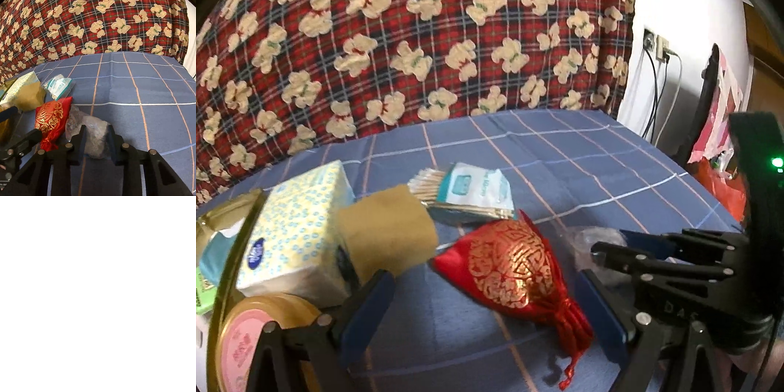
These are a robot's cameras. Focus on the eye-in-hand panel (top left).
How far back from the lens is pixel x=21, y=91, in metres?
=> about 0.166 m
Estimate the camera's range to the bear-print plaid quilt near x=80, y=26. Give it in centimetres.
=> about 29.3 cm
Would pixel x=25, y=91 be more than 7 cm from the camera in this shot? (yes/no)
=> yes
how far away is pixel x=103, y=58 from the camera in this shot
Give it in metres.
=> about 0.324 m
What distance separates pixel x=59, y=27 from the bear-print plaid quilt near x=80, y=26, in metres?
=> about 0.087 m
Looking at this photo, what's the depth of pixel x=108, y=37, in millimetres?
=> about 321 mm
